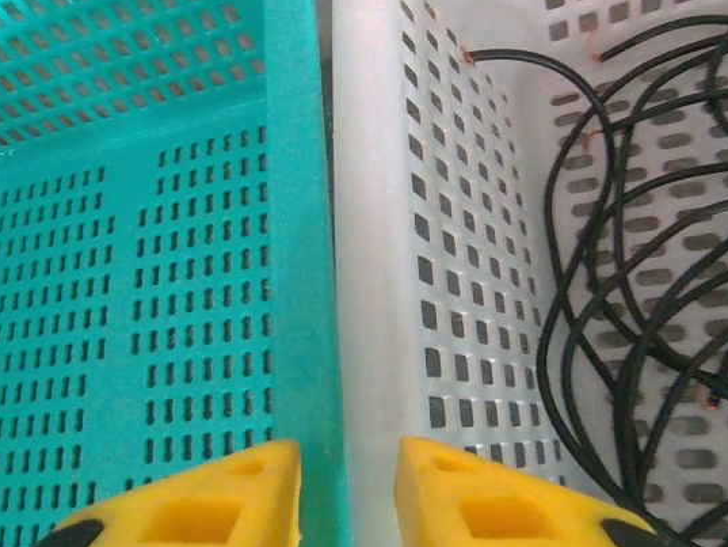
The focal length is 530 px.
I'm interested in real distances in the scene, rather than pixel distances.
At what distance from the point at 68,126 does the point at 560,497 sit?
0.915 feet

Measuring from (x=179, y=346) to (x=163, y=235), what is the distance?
5.4 centimetres

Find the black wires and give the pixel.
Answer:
[643,283]

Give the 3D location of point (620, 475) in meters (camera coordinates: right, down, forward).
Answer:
(0.076, 0.060, 0.159)

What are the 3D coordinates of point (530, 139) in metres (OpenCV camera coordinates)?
(0.062, -0.050, 0.199)

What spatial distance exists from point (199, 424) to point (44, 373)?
0.284 feet

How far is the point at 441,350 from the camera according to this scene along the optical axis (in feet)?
0.395

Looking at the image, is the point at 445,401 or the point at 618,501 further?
the point at 618,501

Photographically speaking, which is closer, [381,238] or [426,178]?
[381,238]

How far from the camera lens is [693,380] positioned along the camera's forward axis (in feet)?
0.538

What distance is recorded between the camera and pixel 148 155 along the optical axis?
25.6cm

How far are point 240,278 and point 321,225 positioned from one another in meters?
0.128

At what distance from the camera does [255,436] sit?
0.667 feet

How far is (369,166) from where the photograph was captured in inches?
4.43

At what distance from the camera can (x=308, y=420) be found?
95 millimetres

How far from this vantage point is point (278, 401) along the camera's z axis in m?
0.097

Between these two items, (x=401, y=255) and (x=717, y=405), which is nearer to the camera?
(x=401, y=255)

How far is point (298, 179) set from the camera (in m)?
0.109
